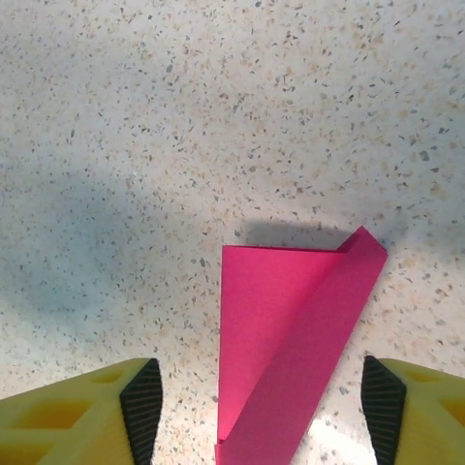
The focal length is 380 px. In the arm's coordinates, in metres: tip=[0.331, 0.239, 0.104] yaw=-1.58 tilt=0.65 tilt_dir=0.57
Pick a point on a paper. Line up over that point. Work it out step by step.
Paper: at (293, 302)
Spot straight below the gripper: (330, 328)
Offset right in the image: about -0.017 m
Offset up in the image: about 0.010 m
Image right, in the arm's axes = (cos(yaw), sin(yaw)) = (cos(-1.58), sin(-1.58)) = (-0.009, -1.000)
Image up, in the arm's axes = (-sin(yaw), cos(yaw)) = (1.000, -0.009)
Move = offset right * image right + offset up * image up = -0.017 * (-0.009, -1.000) + 0.010 * (1.000, -0.009) = (0.010, 0.017) m
Target = tip + move = (0.331, 0.239) + (0.010, 0.017) = (0.341, 0.256) m
Distance to move = sqrt(0.010^2 + 0.017^2) = 0.01972 m
Lined up before moving (within 0.02 m)? 0.01972 < 0.02, so yes
